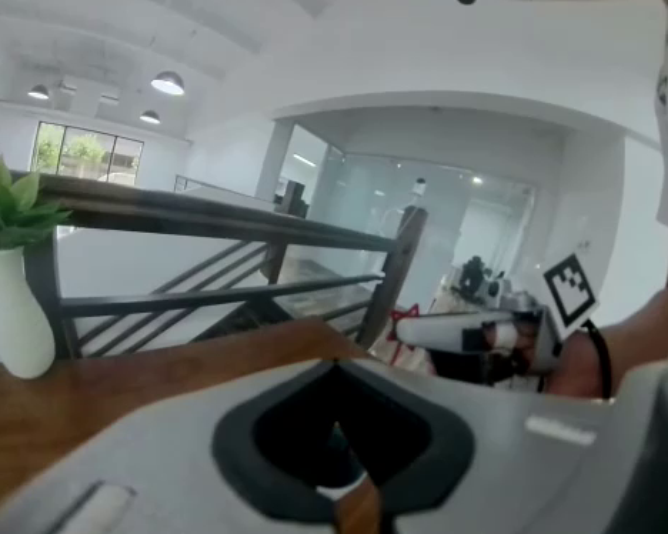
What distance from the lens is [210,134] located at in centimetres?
433.5

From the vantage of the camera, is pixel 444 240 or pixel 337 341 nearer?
pixel 337 341

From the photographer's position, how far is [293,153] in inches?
194.06

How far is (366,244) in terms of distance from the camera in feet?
3.335

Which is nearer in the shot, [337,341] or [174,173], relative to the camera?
[337,341]

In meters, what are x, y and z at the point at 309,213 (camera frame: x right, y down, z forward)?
(-0.516, -1.113, 4.334)

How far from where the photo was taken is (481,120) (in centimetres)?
258.3

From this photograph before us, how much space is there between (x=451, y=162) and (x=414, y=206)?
2361mm

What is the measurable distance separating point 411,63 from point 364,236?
167.5 cm

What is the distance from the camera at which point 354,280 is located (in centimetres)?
110.4

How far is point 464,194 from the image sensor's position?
303.0 centimetres

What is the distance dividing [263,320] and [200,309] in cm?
65.1

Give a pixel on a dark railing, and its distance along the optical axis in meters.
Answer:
(217, 226), 0.428 meters

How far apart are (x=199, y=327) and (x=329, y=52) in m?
3.395

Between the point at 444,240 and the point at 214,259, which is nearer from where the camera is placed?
the point at 214,259

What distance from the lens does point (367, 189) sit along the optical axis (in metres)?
4.066

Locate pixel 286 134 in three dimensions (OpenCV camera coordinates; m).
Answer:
(-0.776, -2.149, 3.079)

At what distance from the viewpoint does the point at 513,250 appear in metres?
2.821
